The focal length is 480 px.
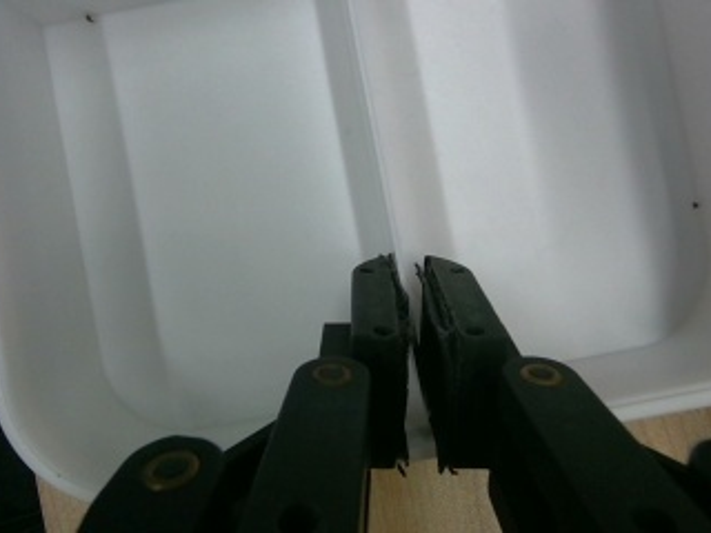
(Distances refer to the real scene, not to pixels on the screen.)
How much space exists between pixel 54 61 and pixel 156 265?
0.188 ft

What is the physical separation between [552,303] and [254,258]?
0.073m

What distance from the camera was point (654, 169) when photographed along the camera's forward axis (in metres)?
0.114

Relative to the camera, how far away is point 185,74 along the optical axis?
0.393 ft

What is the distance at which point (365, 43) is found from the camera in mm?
118

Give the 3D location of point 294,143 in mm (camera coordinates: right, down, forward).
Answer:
(-15, -30, 119)

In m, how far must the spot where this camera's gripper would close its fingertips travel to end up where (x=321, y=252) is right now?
0.023

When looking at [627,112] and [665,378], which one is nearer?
[665,378]

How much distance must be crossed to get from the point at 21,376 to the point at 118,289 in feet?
0.104

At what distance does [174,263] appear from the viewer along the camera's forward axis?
0.120 metres

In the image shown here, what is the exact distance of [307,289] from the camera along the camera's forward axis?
11.4 cm

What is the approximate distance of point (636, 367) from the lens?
9.1cm

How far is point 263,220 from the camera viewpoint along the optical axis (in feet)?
0.391

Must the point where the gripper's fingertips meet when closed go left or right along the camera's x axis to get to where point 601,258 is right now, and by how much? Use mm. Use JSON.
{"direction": "right", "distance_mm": 47}

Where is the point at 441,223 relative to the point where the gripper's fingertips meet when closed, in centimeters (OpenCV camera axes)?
(0.8, -1.7, 0.1)

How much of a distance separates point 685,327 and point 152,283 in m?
0.128

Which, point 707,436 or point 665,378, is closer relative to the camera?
point 665,378

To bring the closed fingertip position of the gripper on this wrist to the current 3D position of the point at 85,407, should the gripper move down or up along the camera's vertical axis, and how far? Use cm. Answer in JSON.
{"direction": "down", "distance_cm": 2.2}

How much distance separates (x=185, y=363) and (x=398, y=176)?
6.5 centimetres

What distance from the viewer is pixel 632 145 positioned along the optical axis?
0.114m

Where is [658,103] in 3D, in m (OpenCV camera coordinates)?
(0.073, -0.039, 0.113)

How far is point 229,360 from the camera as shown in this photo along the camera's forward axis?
105 mm

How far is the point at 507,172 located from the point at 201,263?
78mm

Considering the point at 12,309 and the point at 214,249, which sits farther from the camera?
the point at 214,249

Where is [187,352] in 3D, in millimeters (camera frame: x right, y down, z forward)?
(-36, 19, 106)
